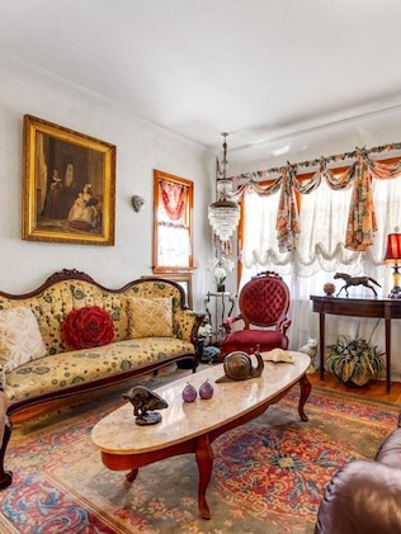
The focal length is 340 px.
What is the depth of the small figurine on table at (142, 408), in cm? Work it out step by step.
Edge pixels: (137, 385), (156, 423)
True size: about 19.9 cm
Size in pixels = sqrt((156 - 137)^2 + (423 - 385)^2) = 42 px
Depth = focal length * true size / size in pixels = 340 * 19.9 / 42 = 161.1 cm
